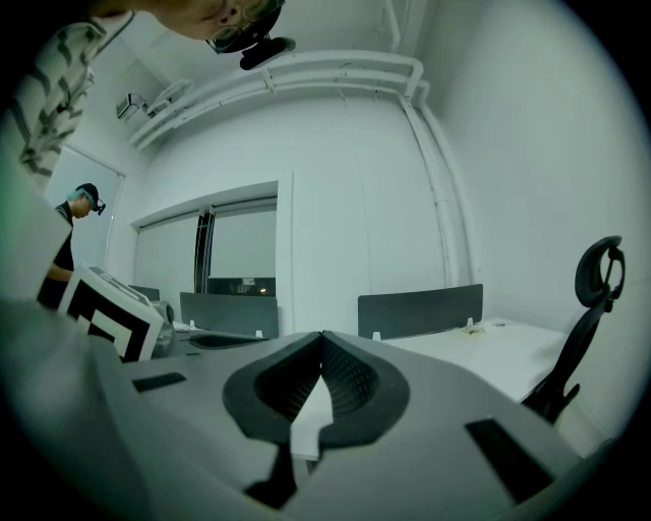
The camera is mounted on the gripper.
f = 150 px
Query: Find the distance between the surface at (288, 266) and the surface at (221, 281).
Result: 66.5 cm.
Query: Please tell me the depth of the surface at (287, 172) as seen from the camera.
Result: 98.1 cm.
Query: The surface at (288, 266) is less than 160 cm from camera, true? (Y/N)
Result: Y.
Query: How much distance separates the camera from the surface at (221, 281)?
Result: 110.4 cm.
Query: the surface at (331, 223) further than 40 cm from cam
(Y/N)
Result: Y.
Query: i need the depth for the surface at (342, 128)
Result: 102.2 cm.
